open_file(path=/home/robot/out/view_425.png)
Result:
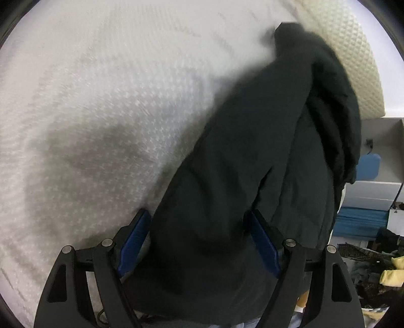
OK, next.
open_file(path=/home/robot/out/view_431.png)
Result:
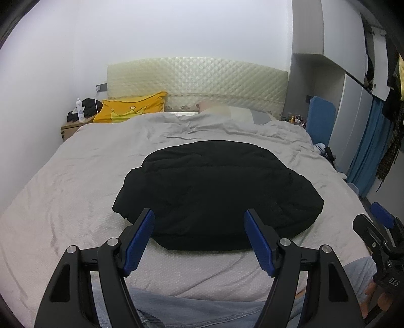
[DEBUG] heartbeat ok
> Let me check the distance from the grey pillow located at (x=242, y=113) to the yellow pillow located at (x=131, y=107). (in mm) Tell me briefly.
Just about 888 millimeters.
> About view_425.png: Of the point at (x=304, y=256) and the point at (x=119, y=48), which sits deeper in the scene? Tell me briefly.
The point at (x=119, y=48) is farther.
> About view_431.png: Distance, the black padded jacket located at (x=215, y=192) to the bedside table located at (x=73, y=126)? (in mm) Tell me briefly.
roughly 1442 millimeters
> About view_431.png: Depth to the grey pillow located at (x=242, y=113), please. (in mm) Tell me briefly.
Close to 1088 millimeters.
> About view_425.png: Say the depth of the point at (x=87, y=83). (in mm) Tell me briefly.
About 90 millimeters.
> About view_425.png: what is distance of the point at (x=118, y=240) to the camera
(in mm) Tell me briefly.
About 78 millimeters.
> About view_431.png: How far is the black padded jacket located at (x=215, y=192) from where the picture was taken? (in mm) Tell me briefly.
Maybe 327 millimeters.
